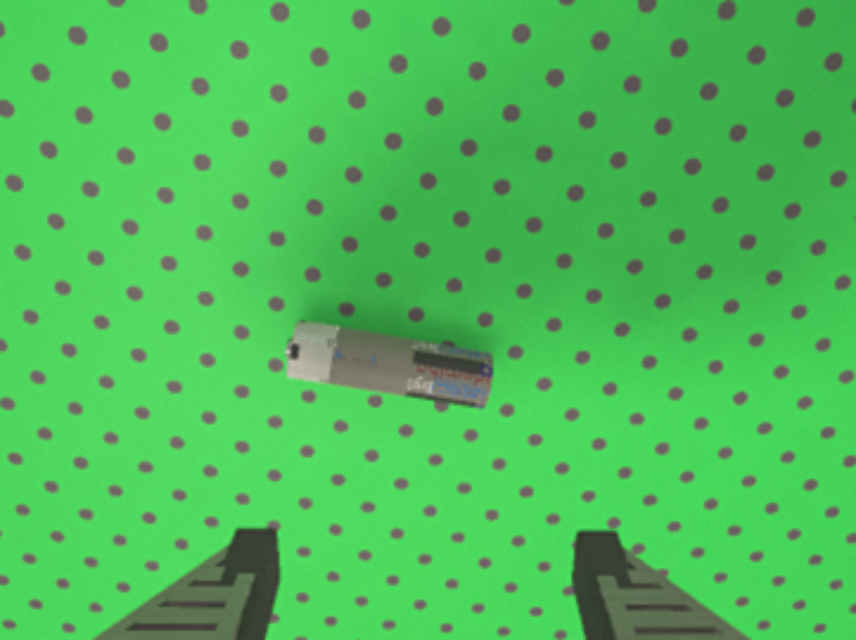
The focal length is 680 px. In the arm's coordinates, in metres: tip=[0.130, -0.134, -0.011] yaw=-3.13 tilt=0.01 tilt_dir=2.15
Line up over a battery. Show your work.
Battery: pixel (390, 363)
Spot straight below the gripper: (427, 385)
Error right in the picture ≈ -0.009 m
Error up in the picture ≈ 0.015 m
Picture right, in the arm's axes = (cos(yaw), sin(yaw)) = (cos(-3.13), sin(-3.13)) = (-1.000, -0.012)
Picture up, in the arm's axes = (-sin(yaw), cos(yaw)) = (0.012, -1.000)
Move = error right · picture right + error up · picture up = -0.009 · (-1.000, -0.012) + 0.015 · (0.012, -1.000) = (0.009, -0.015) m
Goal = tip + move = (0.130, -0.134) + (0.009, -0.015) = (0.139, -0.149) m
Distance to move = √(0.009² + (-0.015)²) = 0.017 m
Already lined up (within 0.02 m)? 0.017 < 0.02, so yes
